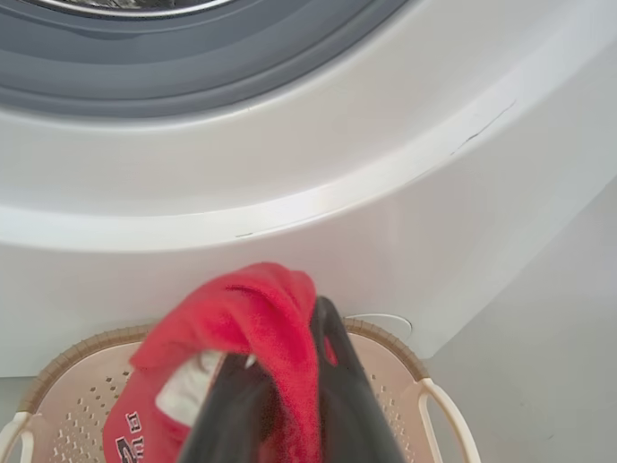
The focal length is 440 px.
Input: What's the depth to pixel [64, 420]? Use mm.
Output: About 310mm from the camera.
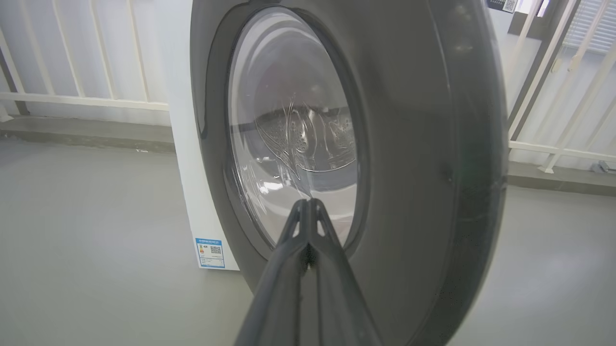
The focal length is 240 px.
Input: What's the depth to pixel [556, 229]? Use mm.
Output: About 1015mm from the camera.
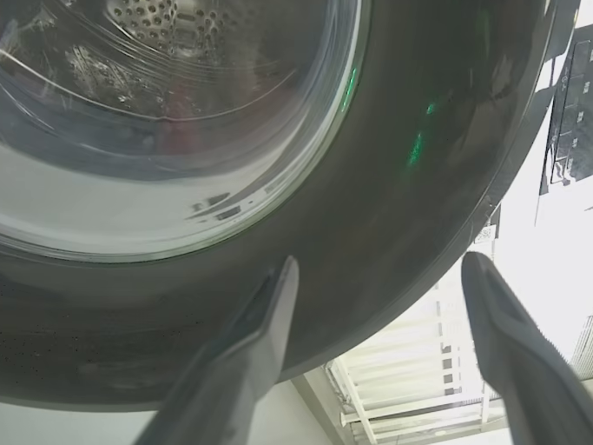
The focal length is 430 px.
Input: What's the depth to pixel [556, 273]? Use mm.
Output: About 1837mm from the camera.
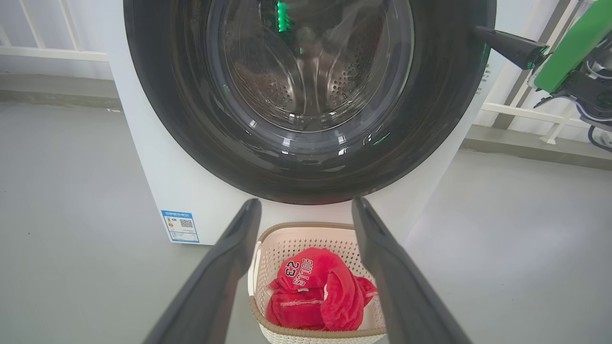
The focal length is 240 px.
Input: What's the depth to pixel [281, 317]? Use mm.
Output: About 441mm from the camera.
